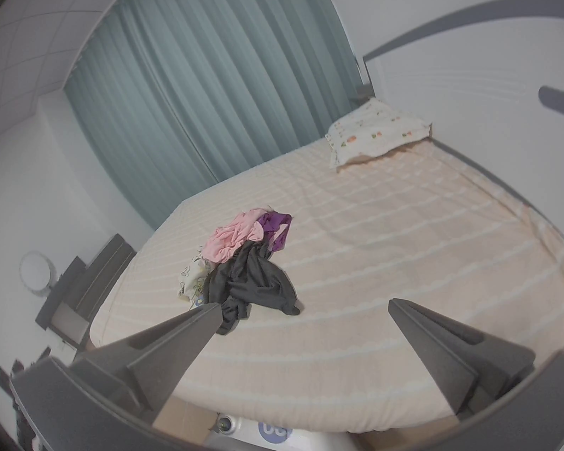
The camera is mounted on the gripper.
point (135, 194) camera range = 2.26 m
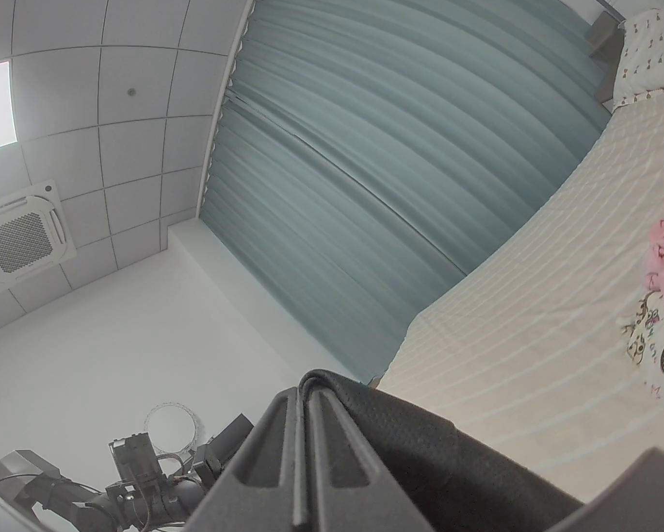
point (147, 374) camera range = 1.94 m
